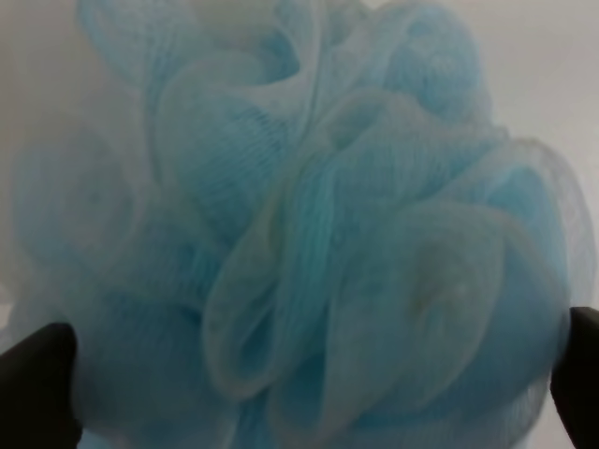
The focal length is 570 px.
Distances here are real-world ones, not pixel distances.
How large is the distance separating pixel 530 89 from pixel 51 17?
0.149 meters

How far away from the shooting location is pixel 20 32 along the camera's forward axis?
6.96 inches

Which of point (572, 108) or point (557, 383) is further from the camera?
point (572, 108)

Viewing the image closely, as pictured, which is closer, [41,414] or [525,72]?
[41,414]

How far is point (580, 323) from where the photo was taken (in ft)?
0.359

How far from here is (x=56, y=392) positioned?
108 mm

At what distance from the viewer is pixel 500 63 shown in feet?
0.582

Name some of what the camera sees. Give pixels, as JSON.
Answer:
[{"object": "loofah", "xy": [309, 215]}]

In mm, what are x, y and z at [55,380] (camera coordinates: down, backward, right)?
(29, -108, -46)

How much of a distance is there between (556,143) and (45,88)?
0.164m

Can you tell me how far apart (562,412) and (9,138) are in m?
0.174

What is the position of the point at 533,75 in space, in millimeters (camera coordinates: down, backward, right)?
(-47, -179, 72)

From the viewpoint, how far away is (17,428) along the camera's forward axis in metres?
0.095

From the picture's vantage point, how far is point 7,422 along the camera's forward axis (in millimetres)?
93

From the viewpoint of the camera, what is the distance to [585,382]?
4.26 inches

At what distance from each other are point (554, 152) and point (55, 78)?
0.161 metres

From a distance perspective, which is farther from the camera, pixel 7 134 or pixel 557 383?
pixel 7 134

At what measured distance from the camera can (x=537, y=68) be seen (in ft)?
0.585
